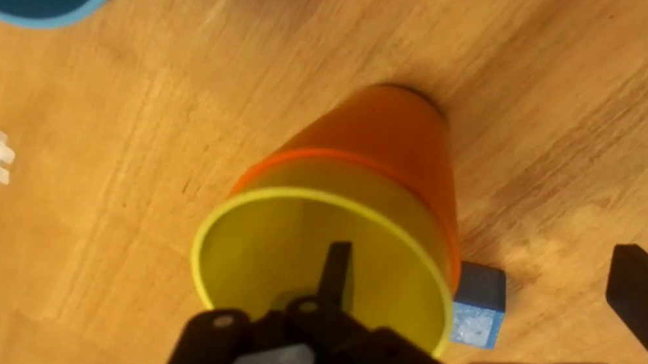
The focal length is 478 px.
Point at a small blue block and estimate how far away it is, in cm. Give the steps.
Position in the image: (479, 305)
Edges: (469, 346), (487, 267)
Size in the image = sqrt((487 - 469)^2 + (346 - 267)^2) = 81 px
Real size: about 4.0 cm
Distance from the camera = focal length * real size / size in the image = 478 * 4.0 / 81 = 23.6 cm
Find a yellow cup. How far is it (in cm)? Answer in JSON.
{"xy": [264, 247], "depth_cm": 18.1}
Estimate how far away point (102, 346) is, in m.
0.370
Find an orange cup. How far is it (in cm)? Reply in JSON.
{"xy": [388, 129], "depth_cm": 15.7}
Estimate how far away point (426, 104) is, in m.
0.201
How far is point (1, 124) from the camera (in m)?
0.264
